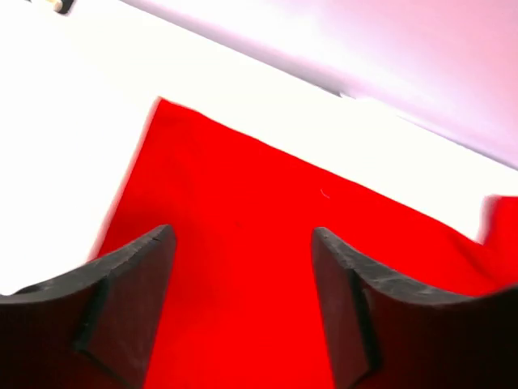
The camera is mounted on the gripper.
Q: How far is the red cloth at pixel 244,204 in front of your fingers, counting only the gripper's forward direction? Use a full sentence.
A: Along the gripper's pointing direction, the red cloth at pixel 244,204 lies ahead of the fingertips by 11.0 cm.
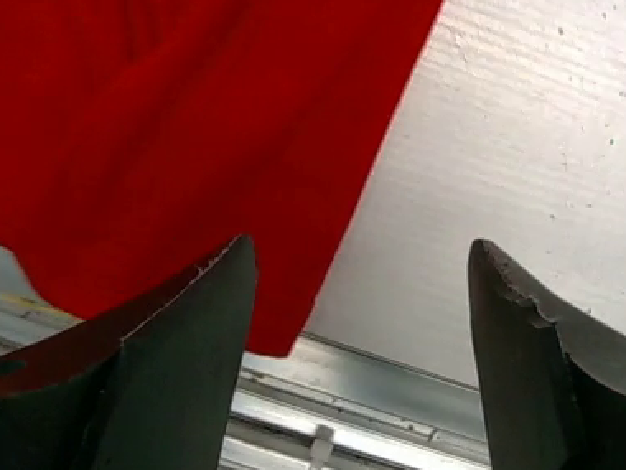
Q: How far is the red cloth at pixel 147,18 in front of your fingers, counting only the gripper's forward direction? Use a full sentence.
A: Along the gripper's pointing direction, the red cloth at pixel 147,18 lies ahead of the fingertips by 10.4 cm.
